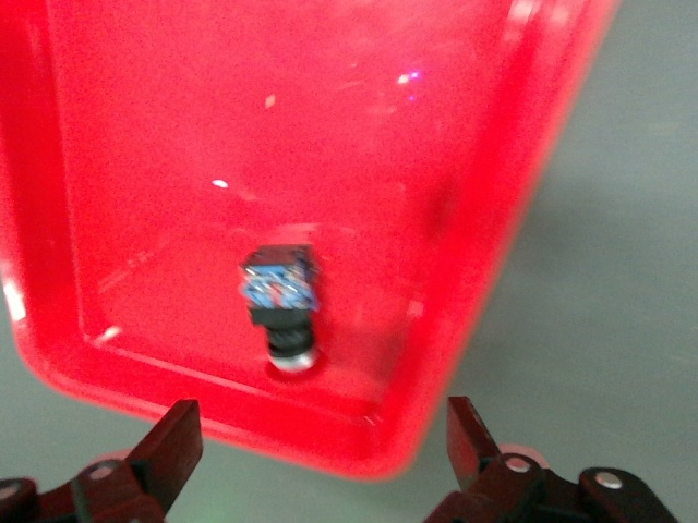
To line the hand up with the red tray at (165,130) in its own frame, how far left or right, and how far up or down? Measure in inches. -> 3 to the left, 5 up
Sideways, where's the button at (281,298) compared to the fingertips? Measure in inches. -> 1 to the left
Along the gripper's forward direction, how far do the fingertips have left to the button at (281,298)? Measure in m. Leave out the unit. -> 0.06
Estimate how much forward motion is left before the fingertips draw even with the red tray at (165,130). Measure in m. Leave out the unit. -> 0.07
